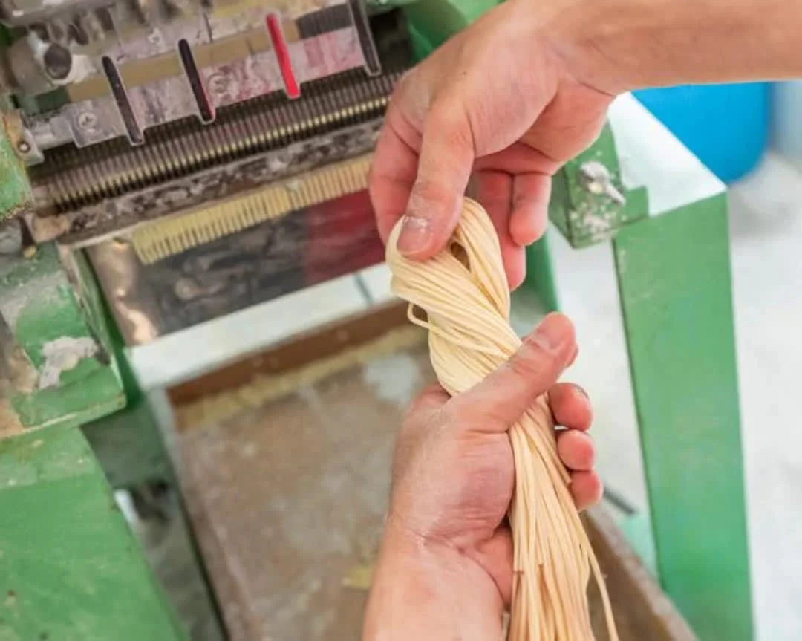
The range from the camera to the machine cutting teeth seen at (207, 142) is 100.4 cm.
